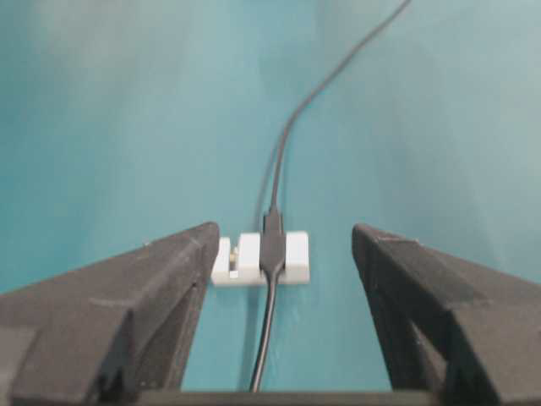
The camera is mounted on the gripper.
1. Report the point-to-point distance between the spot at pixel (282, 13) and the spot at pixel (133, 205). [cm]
30.2
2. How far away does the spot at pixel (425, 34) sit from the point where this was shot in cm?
55.0
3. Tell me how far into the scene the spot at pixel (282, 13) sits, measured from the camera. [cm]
60.0
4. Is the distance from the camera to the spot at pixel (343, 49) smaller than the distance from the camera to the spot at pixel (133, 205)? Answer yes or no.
No
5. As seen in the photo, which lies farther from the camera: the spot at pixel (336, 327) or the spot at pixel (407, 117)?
spot at pixel (407, 117)
